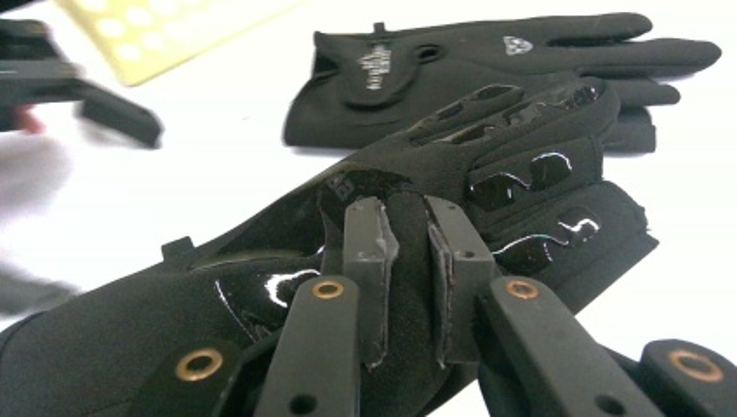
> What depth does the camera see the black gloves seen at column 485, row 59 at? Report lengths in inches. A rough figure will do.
8 inches.
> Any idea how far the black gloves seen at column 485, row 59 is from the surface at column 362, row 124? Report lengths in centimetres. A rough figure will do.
7 centimetres.
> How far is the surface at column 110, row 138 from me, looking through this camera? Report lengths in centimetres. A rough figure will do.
21 centimetres.
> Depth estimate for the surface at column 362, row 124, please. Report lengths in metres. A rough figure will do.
0.18 metres.
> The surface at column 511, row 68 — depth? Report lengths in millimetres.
190 millimetres.
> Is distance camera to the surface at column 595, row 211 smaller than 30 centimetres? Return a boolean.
True
